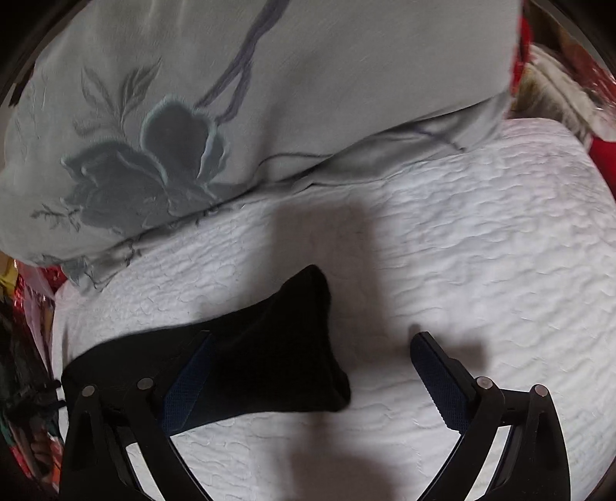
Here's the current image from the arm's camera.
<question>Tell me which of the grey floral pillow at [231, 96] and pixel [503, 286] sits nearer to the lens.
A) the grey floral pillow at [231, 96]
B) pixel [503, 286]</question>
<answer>A</answer>
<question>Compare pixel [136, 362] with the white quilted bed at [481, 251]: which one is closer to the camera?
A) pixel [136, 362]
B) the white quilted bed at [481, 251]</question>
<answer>B</answer>
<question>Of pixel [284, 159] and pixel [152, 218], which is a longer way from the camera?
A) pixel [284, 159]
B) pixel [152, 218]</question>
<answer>B</answer>
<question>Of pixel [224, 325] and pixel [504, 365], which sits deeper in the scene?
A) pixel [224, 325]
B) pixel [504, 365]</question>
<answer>A</answer>
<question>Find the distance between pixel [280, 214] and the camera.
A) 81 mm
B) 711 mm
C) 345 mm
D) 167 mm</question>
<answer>D</answer>
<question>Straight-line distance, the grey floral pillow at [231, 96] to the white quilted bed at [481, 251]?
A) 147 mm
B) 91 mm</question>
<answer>A</answer>
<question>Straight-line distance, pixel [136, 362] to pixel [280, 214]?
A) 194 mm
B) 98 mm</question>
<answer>A</answer>
